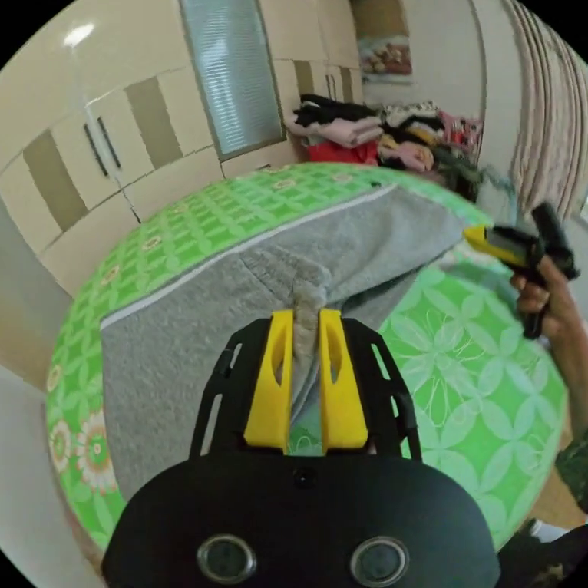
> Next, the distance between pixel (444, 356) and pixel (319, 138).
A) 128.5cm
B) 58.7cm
A
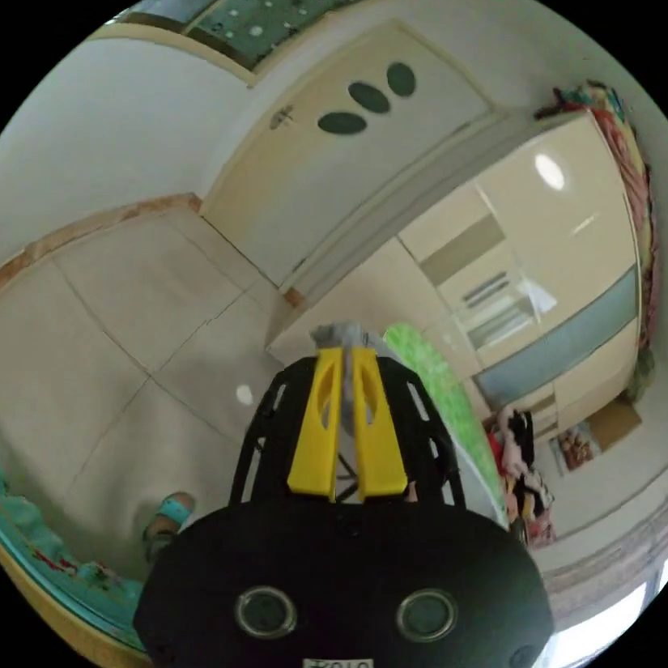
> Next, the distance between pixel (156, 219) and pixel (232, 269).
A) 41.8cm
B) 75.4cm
B
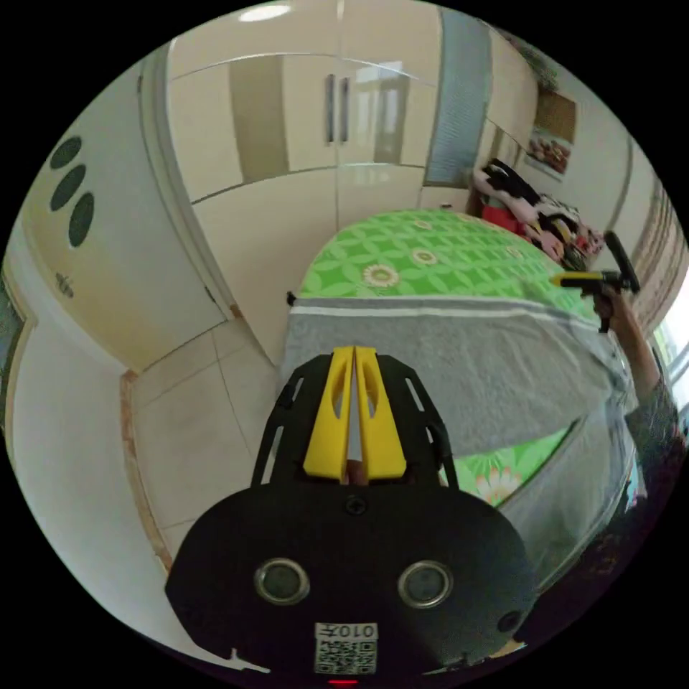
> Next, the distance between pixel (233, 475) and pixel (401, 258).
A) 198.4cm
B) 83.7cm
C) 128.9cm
C
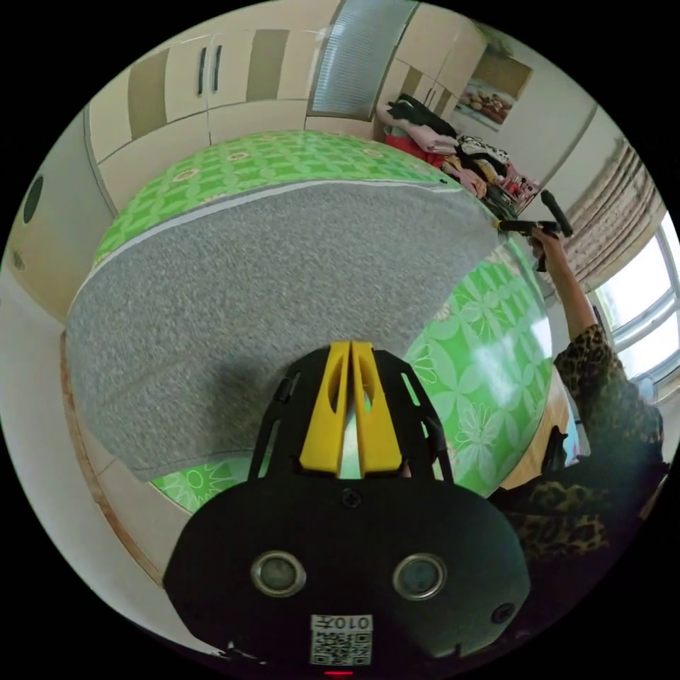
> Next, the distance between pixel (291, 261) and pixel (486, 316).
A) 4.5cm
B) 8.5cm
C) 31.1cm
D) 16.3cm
C
